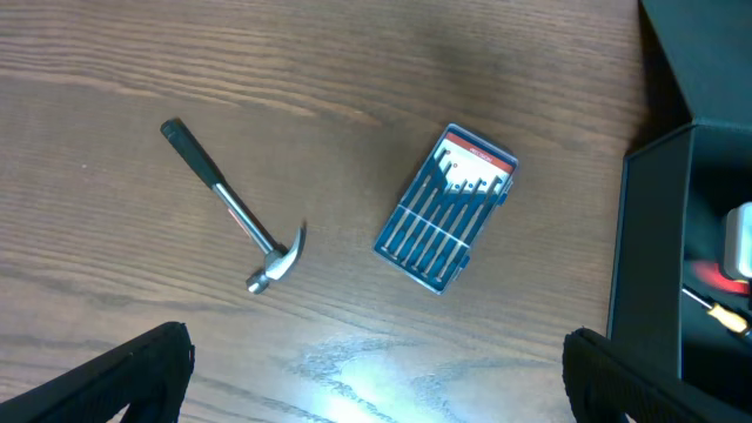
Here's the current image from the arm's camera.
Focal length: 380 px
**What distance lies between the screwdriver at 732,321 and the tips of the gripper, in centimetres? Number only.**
33.7

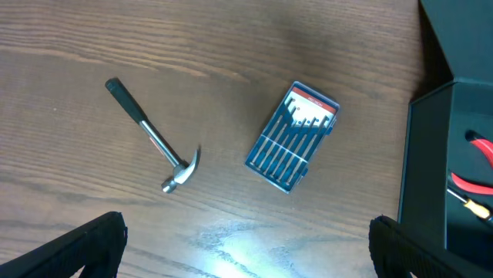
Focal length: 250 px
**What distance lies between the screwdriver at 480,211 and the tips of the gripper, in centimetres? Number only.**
33.6

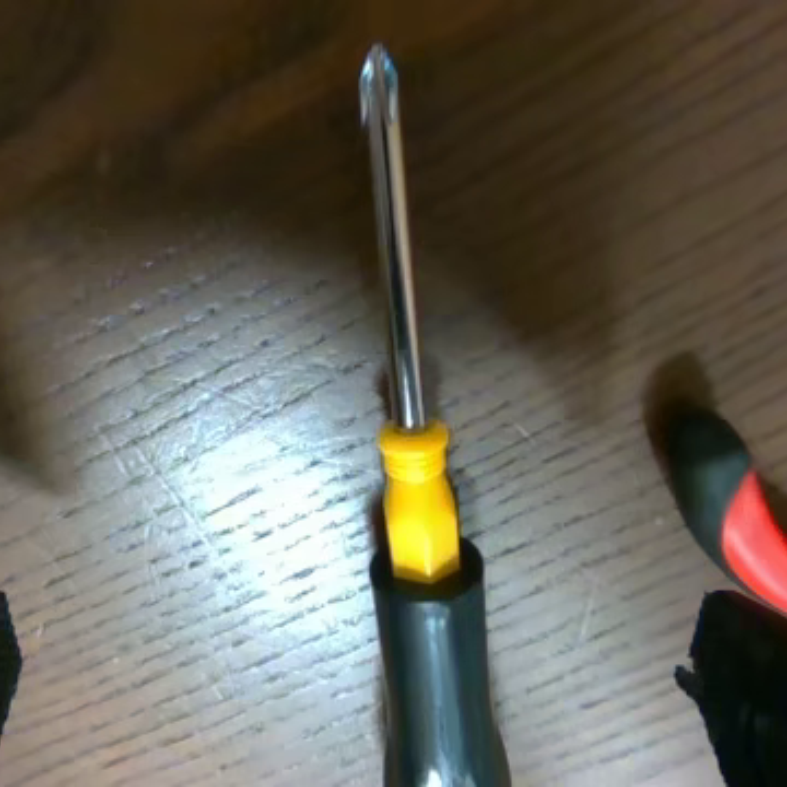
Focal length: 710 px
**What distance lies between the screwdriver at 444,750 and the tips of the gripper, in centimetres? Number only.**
3.5

